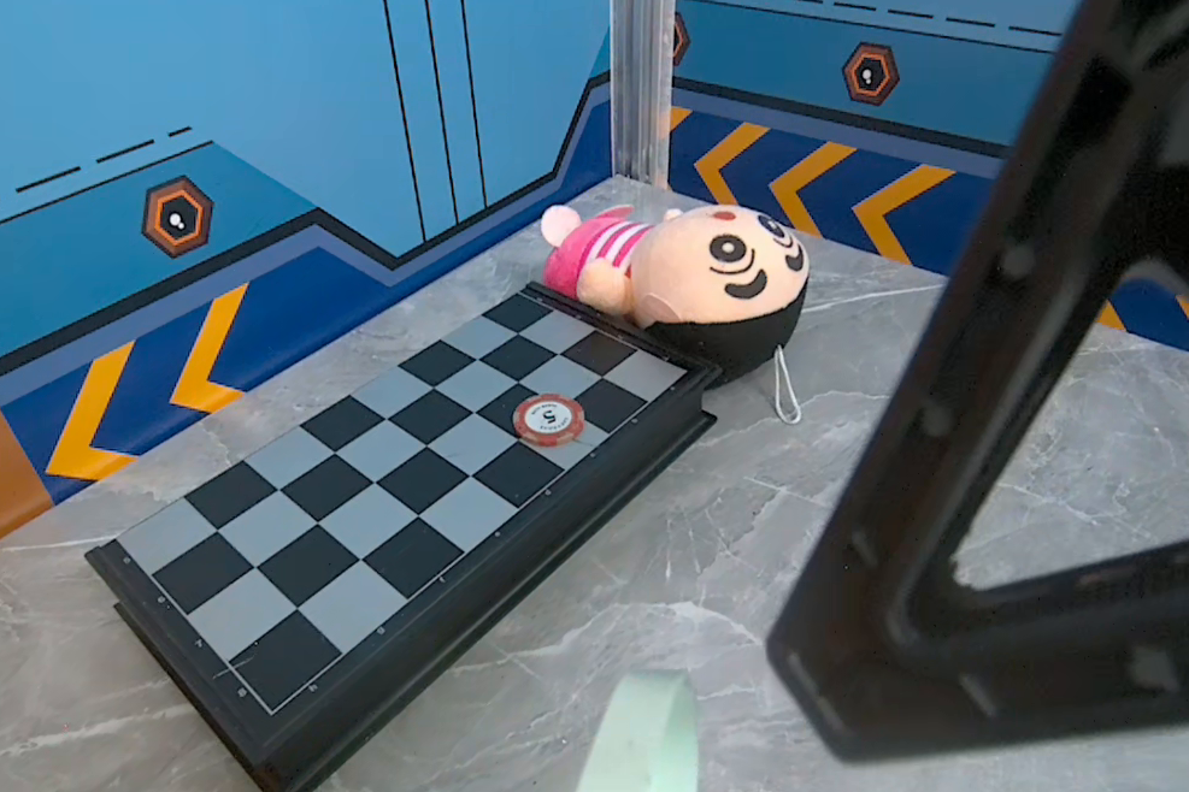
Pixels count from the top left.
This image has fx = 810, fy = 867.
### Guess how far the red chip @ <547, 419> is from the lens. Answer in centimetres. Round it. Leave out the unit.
45

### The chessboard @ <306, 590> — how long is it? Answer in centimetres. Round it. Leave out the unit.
31

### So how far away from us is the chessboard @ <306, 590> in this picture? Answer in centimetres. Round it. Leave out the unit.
37

